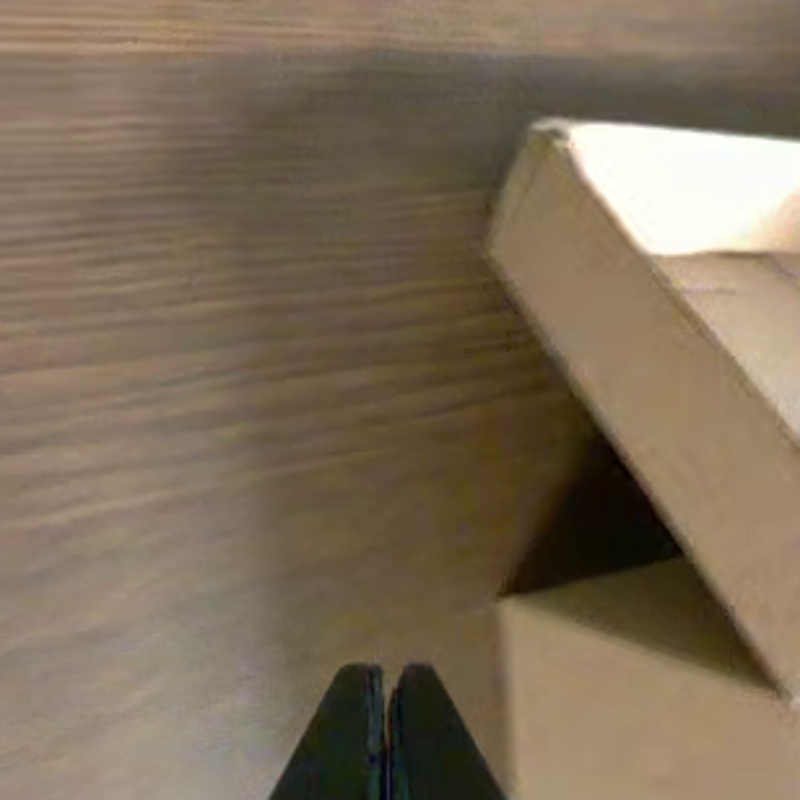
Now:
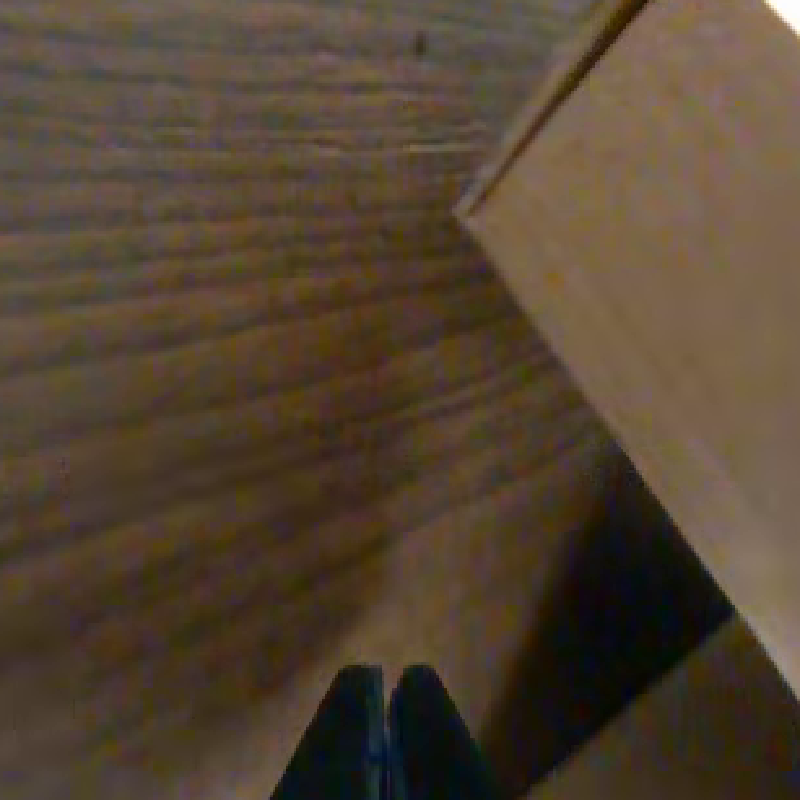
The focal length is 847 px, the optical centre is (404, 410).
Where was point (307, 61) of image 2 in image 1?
[410, 196]
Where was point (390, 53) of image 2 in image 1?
[452, 187]
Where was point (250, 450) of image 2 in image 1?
[389, 355]
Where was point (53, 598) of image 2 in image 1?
[310, 400]
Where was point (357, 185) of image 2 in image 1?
[437, 245]
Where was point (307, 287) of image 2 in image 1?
[414, 288]
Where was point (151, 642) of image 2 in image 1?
[347, 428]
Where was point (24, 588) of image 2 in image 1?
[300, 393]
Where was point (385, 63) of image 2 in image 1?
[449, 192]
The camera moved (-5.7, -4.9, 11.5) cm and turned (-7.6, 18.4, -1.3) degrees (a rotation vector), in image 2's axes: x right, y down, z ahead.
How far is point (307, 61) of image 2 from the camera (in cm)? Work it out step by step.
Same point in image 1: (410, 196)
Lens distortion: small
Corrected for the turn = (410, 196) rotated by (7.6, -18.4, 1.3) degrees = (129, 53)
Parallax in x = 129 - 307 = -178 px
Pixels from centre = 129 - 404 = -275 px
Depth = (focal length * move right - pixels from centre * move ahead) / parallax = (847 * (-5.7) - (-275) * 11.5) / (-178) = (-4827.9 - (-3162.5)) / (-178) = -1665.4 / (-178) = 9.4 cm
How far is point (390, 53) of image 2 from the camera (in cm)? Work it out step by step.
Same point in image 1: (452, 187)
Lens distortion: small
Corrected for the turn = (452, 187) rotated by (7.6, -18.4, 1.3) degrees = (177, 49)
Parallax in x = 177 - 390 = -213 px
Pixels from centre = 177 - 404 = -227 px
Depth = (focal length * move right - pixels from centre * move ahead) / parallax = (847 * (-5.7) - (-227) * 11.5) / (-213) = (-4827.9 - (-2610.5)) / (-213) = -2217.4 / (-213) = 10.4 cm
